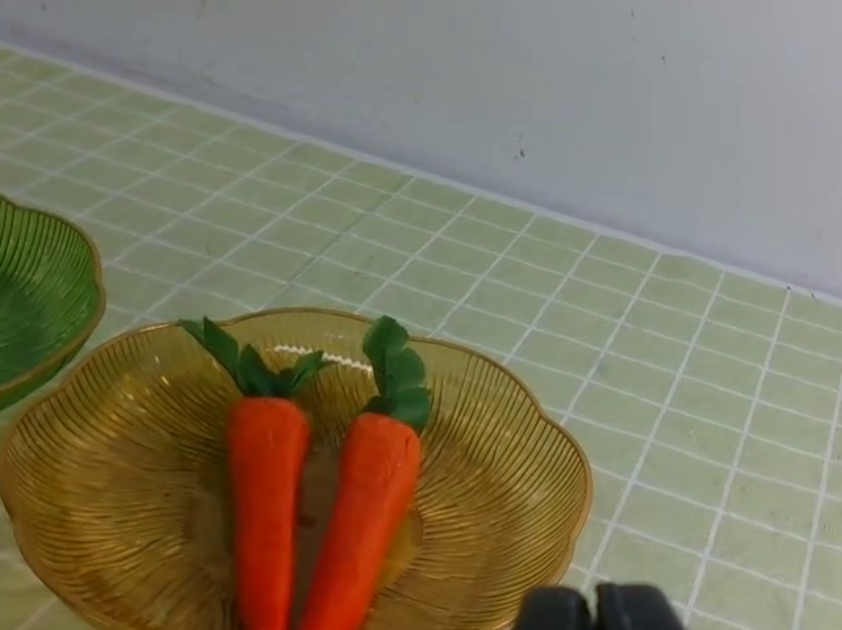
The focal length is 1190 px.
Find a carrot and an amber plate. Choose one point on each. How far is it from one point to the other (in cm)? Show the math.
Carrot: at (382, 437), depth ≈ 55.1 cm
Amber plate: at (108, 457), depth ≈ 54.4 cm
Difference in the image plane ≈ 12.4 cm
Depth difference = 55.1 - 54.4 = 0.7 cm
Straight-line distance = sqrt(difference in the image plane^2 + depth difference^2) = sqrt(12.4^2 + 0.7^2) = 12.4 cm
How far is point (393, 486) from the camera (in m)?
0.534
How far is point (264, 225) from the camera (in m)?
0.792
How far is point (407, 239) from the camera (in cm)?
81.7
